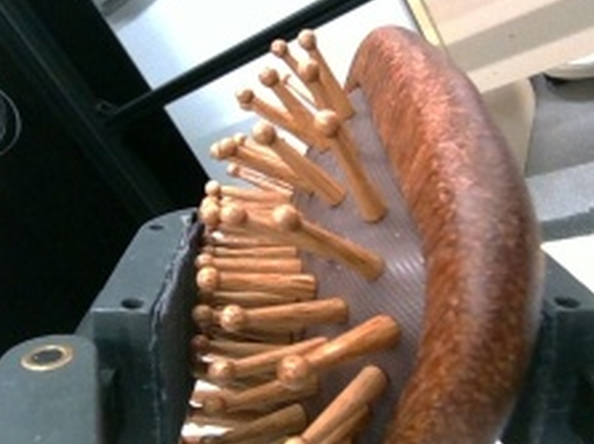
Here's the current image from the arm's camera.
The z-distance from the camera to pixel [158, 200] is 1.480 m.
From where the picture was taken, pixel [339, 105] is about 0.113 m away.
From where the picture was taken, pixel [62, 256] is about 1.405 m away.
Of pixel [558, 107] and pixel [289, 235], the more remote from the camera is pixel [558, 107].
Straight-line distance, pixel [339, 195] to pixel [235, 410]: 0.039 m.
